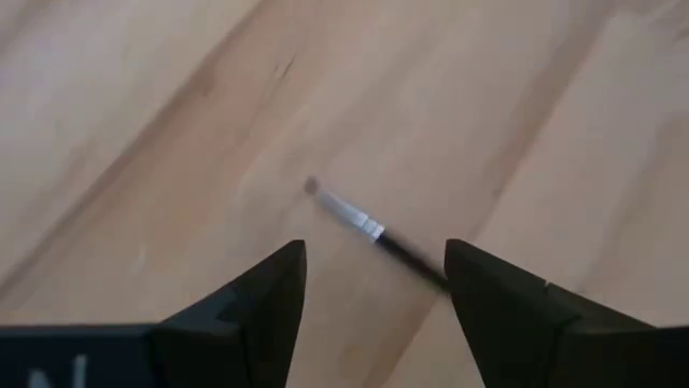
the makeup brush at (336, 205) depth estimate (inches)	6
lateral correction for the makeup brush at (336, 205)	left
